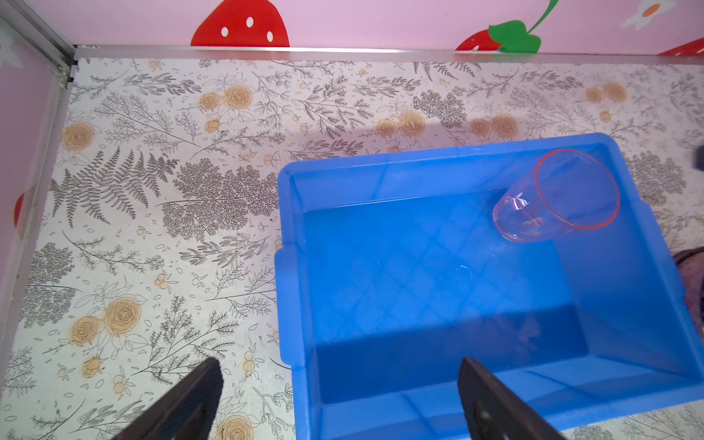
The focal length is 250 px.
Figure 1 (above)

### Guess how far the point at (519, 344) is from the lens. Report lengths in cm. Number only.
30

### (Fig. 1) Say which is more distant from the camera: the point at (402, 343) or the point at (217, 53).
point at (217, 53)

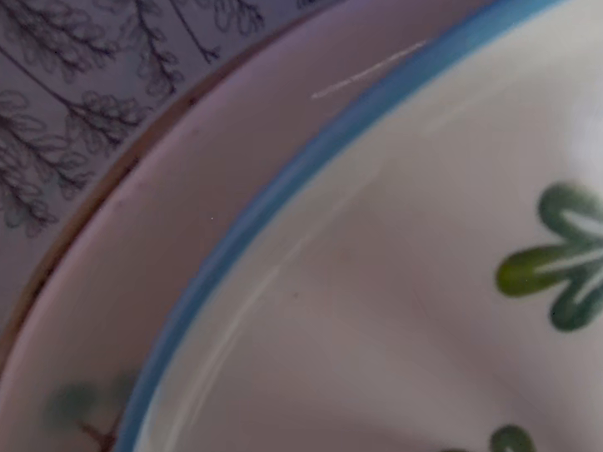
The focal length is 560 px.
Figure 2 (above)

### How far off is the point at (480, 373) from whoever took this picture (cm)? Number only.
8

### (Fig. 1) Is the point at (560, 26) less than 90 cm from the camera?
yes

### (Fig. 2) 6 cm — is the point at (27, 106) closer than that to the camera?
no

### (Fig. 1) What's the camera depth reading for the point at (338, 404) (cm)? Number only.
27

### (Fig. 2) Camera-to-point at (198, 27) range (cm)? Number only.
10

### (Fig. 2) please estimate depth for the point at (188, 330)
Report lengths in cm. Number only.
8

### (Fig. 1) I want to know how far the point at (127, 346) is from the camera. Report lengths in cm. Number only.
28

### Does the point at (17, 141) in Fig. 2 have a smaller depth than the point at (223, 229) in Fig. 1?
yes

